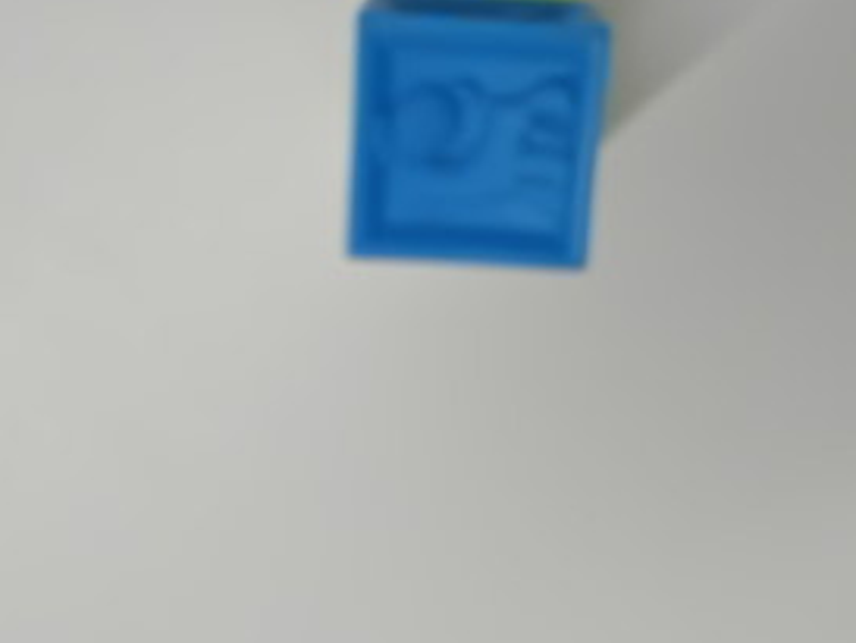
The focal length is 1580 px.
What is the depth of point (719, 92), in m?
0.44
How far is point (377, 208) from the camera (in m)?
0.35
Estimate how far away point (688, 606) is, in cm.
49.2
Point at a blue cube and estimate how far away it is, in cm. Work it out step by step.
Position in the image: (478, 86)
Edges: (360, 121), (598, 135)
Span in the image = √((598 − 360)² + (135 − 121)²) = 238 px
Physical span ≈ 5.1 cm
Distance = focal length × physical span / span in the image = 1580 × 5.1 / 238 = 33.9 cm
